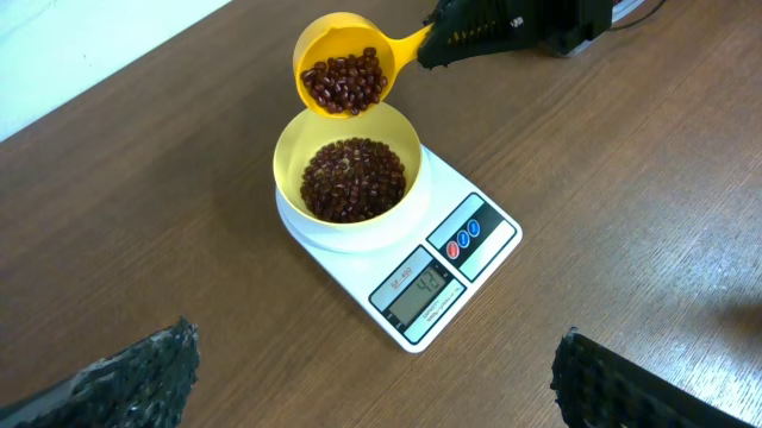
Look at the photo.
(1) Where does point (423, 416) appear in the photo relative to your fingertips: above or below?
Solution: Below
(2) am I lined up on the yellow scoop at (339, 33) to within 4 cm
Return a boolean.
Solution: False
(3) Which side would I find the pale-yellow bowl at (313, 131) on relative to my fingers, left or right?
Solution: left
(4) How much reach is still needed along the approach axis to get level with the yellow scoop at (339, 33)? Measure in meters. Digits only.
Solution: 0.176
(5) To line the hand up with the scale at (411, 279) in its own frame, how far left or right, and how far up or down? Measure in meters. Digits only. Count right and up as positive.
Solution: 0.026, -0.124
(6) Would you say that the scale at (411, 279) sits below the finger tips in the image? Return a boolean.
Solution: False
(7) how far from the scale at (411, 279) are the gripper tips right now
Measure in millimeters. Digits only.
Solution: 240
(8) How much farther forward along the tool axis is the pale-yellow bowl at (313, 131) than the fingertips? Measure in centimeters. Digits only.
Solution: 27.1
